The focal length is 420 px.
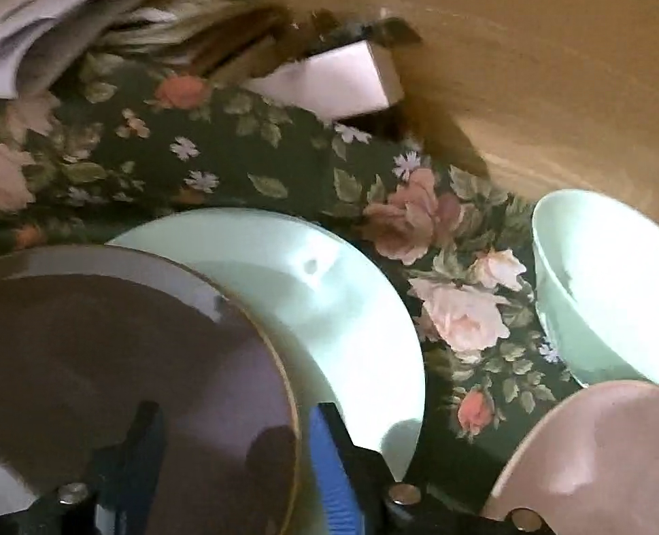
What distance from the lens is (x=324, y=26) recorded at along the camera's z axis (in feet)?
0.636

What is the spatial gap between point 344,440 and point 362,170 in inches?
5.13

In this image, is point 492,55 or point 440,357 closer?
point 440,357

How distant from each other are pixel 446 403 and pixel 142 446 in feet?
0.424

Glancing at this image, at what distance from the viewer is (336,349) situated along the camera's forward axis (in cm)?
18.4

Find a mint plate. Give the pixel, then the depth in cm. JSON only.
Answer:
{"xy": [315, 298], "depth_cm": 20.1}

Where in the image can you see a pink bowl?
(621, 509)

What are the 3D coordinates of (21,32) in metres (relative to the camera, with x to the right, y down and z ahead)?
(-0.121, -0.107, 0.123)

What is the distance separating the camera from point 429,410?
16.8 centimetres

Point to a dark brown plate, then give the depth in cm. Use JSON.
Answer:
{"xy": [43, 407], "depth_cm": 14.3}

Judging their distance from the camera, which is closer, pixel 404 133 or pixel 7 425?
pixel 7 425

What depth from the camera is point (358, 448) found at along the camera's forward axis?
0.311 ft

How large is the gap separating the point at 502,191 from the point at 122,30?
0.212 meters

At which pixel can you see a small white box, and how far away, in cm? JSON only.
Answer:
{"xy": [335, 74], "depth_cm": 18.5}

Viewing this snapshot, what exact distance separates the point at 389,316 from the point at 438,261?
0.220 ft

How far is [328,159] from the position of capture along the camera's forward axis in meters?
0.188

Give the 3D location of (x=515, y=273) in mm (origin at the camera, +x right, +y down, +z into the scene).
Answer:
(115, 1, 241)

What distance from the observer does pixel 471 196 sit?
0.704 ft

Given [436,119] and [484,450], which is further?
[436,119]

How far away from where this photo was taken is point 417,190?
0.205 meters

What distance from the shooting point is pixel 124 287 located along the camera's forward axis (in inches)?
7.16

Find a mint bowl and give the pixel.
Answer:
(621, 298)
